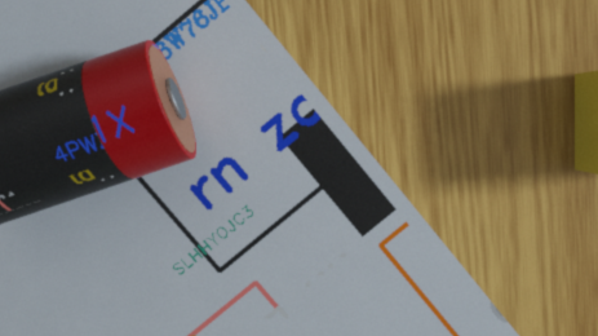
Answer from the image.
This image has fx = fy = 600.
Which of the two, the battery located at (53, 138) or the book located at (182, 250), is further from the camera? The book.
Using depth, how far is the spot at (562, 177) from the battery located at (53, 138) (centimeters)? 15.2 centimeters.
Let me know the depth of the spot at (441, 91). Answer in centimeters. 19.2 centimeters.
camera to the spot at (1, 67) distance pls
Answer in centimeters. 17.8 centimeters.
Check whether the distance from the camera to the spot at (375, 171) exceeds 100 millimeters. Yes.
